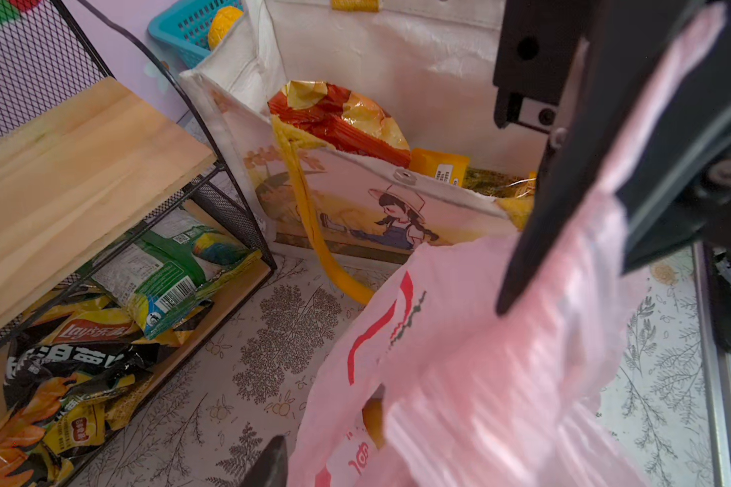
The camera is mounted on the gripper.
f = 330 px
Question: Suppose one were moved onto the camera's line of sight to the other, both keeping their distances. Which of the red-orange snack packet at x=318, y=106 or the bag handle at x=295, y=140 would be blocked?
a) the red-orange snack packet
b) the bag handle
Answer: a)

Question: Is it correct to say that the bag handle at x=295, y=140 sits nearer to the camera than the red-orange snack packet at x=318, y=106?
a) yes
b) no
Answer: a)

